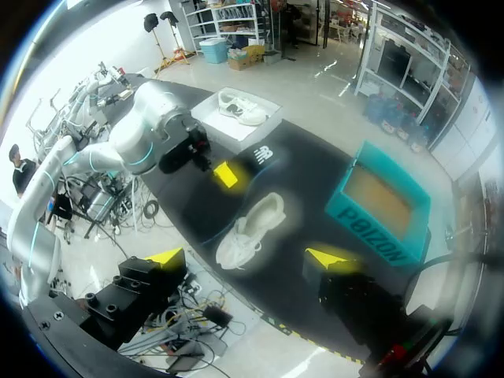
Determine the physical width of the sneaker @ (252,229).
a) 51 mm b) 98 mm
b

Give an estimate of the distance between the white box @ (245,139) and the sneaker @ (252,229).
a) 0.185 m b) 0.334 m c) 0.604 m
b

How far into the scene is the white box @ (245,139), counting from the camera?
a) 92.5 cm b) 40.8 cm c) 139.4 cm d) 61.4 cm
d

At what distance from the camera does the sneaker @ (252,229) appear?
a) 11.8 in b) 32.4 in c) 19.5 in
c

